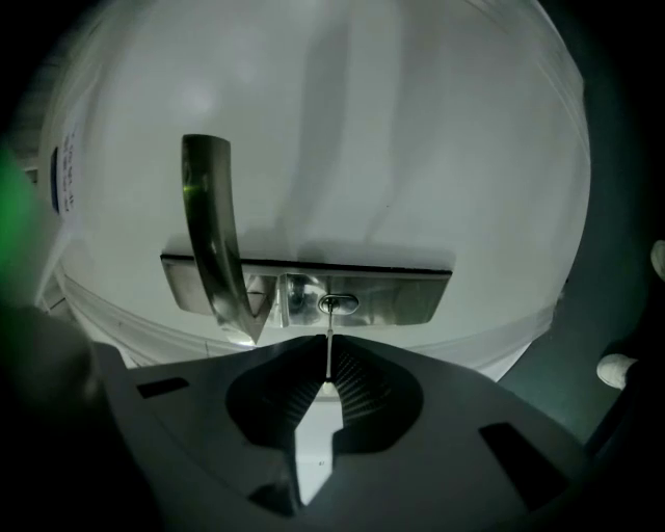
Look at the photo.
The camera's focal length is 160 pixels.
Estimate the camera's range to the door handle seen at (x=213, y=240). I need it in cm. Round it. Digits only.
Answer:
7
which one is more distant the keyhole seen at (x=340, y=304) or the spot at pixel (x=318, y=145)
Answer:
keyhole seen at (x=340, y=304)
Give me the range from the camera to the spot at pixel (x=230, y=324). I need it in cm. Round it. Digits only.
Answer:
8
